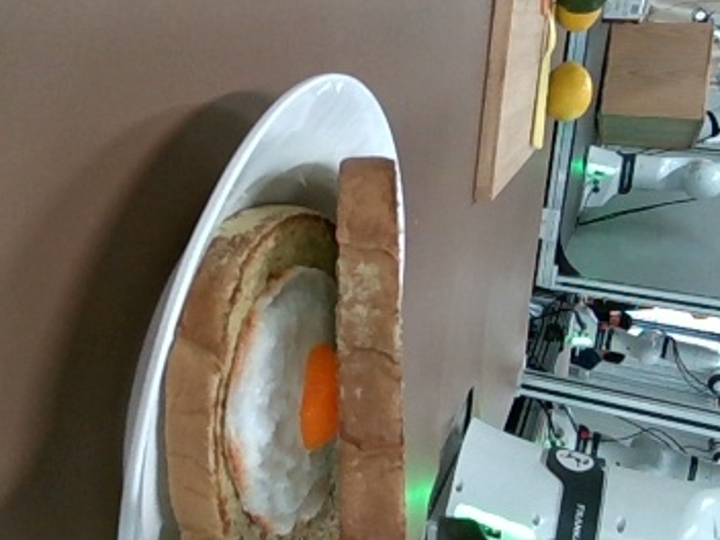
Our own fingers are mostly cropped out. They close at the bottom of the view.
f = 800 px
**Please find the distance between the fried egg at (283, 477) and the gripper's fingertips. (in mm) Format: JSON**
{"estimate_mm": 89}

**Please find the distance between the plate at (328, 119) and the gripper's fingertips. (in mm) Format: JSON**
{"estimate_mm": 147}

